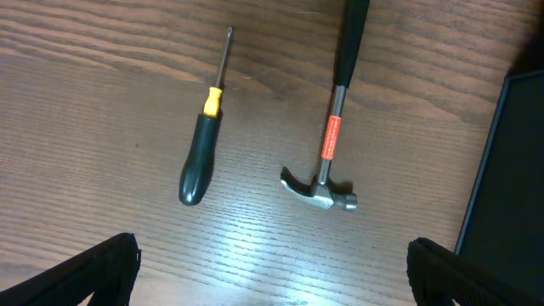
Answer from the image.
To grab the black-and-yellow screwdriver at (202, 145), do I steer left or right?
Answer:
Left
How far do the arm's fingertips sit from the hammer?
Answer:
0.142 m
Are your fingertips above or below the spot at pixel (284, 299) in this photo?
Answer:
Above
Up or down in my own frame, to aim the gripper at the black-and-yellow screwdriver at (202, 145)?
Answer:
Down
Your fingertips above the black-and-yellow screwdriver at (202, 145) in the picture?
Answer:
No
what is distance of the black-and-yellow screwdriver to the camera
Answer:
0.226 m
